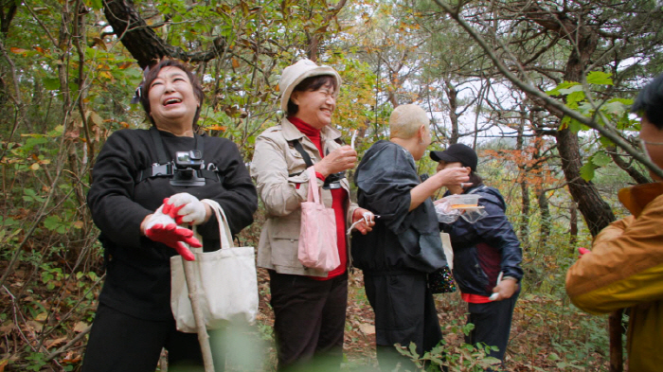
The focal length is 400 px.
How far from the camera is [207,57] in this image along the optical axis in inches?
163

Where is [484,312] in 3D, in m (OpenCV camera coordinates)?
(1.00, 0.83, 2.62)

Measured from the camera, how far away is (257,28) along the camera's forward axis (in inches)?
142

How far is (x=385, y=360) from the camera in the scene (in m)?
2.27

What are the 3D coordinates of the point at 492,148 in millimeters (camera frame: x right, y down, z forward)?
(3725, -874, 9227)

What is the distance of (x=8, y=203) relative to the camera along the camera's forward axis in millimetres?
3930

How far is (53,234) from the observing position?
11.6ft

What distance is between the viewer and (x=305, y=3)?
13.7ft

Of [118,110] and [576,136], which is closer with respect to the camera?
[118,110]

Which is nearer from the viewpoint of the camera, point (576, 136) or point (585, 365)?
point (585, 365)

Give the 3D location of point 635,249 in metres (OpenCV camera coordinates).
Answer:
(0.90, 0.19, 1.18)

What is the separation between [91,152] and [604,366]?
4.14m

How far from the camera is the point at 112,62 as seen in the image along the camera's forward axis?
8.55ft

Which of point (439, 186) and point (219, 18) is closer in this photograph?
point (439, 186)

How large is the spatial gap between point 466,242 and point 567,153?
413 cm

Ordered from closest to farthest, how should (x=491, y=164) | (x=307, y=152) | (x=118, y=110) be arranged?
1. (x=307, y=152)
2. (x=118, y=110)
3. (x=491, y=164)

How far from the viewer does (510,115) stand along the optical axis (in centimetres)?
813

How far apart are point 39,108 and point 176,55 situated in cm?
202

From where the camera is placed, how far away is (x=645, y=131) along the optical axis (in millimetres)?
1293

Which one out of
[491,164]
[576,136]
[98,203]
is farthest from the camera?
[491,164]

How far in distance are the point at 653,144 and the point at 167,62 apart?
1.99 metres

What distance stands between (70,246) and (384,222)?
3140mm

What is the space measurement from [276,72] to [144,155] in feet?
16.0
